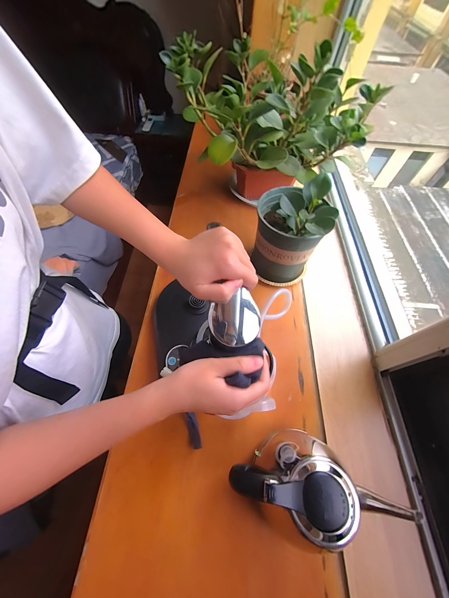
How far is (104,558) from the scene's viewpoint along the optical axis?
0.32 meters

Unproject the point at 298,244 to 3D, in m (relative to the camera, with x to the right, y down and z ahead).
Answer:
(0.139, -0.104, 0.432)

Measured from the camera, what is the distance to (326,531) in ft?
0.81

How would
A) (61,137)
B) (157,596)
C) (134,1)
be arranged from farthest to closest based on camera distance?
1. (134,1)
2. (157,596)
3. (61,137)

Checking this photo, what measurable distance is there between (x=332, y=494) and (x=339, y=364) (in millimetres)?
259

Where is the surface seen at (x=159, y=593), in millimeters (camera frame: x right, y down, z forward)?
(-90, 403, 305)

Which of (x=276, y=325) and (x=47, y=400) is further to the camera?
(x=276, y=325)

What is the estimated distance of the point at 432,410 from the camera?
414 mm

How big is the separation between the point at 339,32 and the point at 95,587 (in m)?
1.27

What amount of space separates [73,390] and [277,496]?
32.0 centimetres

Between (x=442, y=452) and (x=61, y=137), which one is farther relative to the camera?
(x=442, y=452)

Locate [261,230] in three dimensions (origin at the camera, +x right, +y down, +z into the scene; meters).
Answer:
(0.075, -0.139, 0.457)

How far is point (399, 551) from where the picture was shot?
1.095 ft

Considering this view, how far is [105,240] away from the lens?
46.45 inches

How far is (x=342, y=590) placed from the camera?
32.3cm

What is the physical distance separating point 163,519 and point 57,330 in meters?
0.32

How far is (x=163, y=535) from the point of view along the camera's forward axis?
1.080 ft

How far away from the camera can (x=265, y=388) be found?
0.871ft

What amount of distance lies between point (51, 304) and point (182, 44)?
683 mm

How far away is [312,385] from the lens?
0.46 m

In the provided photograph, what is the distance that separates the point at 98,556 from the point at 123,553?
3.5 centimetres

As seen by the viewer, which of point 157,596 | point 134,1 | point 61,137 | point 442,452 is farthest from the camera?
point 134,1
